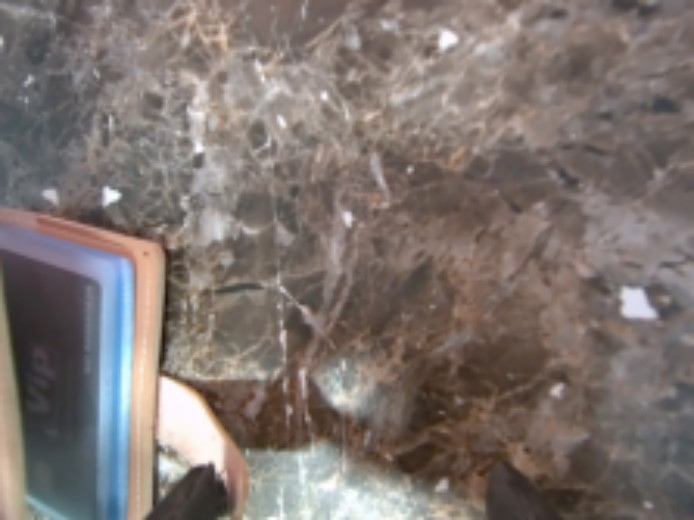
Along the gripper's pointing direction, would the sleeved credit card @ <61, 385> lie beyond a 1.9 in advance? Nope
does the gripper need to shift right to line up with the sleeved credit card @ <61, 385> Nope
